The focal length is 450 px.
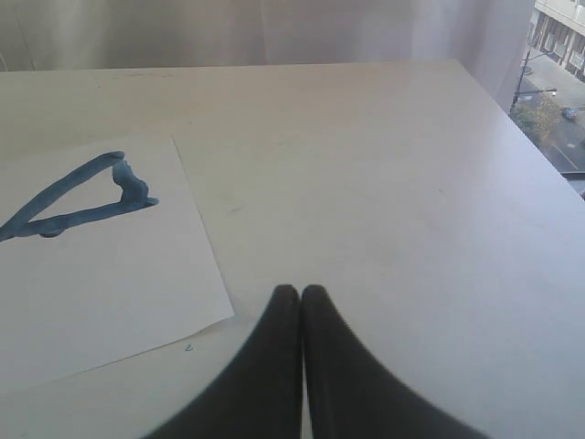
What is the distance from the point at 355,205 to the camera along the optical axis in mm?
400

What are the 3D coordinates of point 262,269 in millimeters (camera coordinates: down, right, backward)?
(52, -21, -338)

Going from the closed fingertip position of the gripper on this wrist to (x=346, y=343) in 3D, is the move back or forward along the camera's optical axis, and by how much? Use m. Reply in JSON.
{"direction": "back", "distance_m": 0.033}

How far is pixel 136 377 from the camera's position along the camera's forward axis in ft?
0.877

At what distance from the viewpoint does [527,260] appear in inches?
13.40

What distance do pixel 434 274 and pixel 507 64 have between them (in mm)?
580

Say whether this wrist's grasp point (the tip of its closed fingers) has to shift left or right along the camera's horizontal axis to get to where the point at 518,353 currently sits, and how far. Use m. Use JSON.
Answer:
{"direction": "right", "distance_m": 0.136}

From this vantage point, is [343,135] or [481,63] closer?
[343,135]

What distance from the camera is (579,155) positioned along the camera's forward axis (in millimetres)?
2013

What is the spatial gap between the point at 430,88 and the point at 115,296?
48.2 cm

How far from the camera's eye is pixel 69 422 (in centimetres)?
24.6

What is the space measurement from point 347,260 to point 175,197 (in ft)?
0.569

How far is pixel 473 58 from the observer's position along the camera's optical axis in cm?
76.0

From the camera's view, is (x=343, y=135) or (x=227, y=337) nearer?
(x=227, y=337)

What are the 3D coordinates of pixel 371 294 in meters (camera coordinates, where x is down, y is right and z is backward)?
(0.066, 0.056, -0.315)

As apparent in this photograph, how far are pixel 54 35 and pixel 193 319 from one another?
67.4 centimetres

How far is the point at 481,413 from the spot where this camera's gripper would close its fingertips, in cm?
18.0

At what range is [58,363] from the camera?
0.905ft

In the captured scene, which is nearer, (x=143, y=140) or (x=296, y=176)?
(x=296, y=176)

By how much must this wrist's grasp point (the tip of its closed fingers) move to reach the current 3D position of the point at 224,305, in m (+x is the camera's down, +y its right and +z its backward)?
(0.039, -0.048, -0.190)

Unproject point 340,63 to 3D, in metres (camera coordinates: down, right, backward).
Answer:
(-0.212, 0.076, -0.702)

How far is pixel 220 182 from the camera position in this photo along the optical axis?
1.432ft

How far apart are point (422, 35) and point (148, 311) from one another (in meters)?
0.634

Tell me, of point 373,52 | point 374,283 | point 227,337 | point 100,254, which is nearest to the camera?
point 227,337

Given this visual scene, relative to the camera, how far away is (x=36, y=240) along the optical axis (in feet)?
1.218

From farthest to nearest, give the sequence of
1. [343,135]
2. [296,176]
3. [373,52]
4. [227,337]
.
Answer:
1. [373,52]
2. [343,135]
3. [296,176]
4. [227,337]

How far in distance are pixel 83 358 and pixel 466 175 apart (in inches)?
14.05
